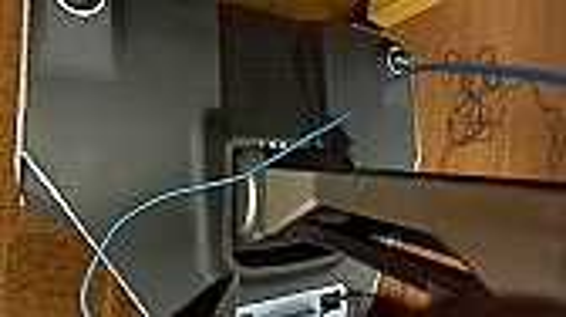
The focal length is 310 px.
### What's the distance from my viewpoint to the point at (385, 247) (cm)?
22.9 centimetres

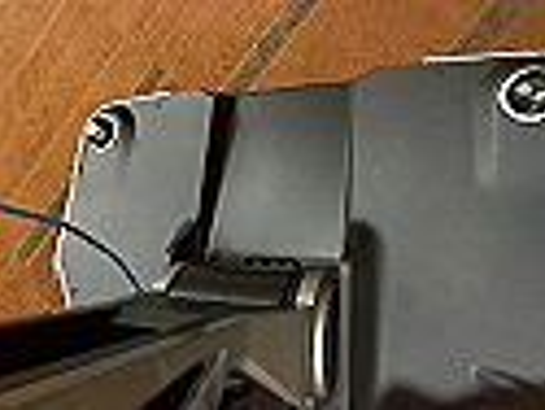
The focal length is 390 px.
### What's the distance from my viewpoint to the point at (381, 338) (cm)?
36.9 centimetres

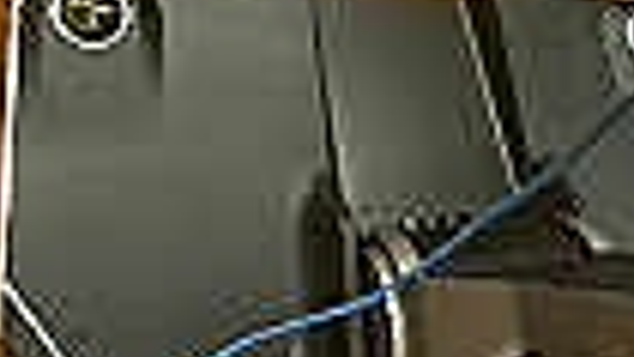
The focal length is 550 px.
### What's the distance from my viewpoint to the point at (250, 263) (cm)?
40.9 centimetres

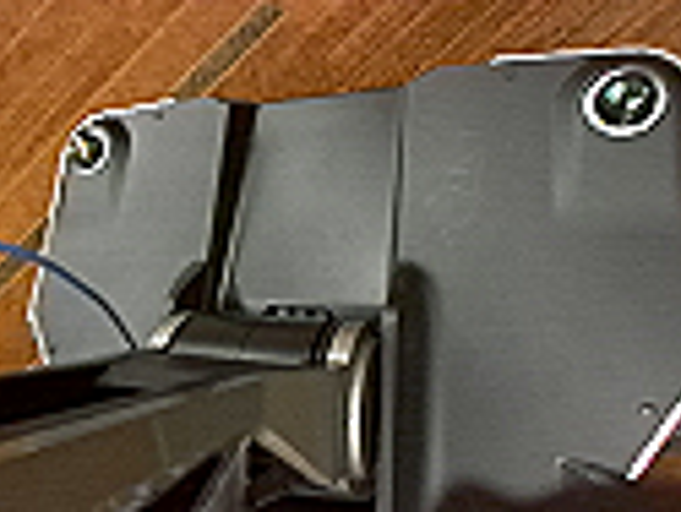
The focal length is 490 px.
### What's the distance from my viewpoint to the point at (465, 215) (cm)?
41.7 centimetres

